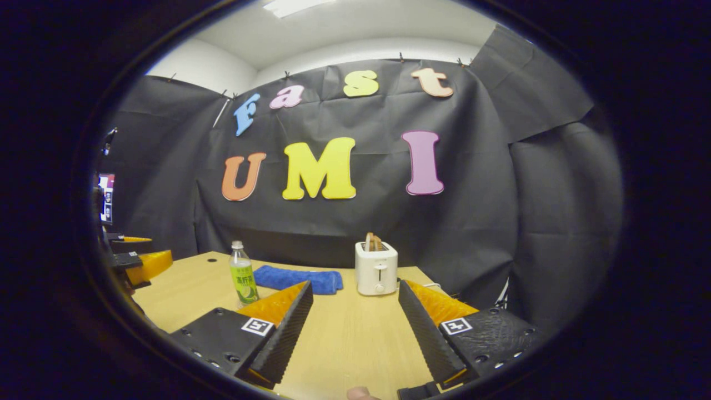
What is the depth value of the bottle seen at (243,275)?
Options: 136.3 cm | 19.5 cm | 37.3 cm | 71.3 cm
37.3 cm
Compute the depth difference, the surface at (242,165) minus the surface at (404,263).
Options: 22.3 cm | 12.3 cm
12.3 cm
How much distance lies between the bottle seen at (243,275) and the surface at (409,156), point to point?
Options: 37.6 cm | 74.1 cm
74.1 cm
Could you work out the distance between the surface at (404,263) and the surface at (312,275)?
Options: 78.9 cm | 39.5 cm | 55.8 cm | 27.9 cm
39.5 cm
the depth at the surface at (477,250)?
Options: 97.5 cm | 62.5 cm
62.5 cm
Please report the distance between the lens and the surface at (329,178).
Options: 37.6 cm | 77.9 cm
77.9 cm
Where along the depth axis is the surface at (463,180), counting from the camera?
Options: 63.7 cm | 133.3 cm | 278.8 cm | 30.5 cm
63.7 cm
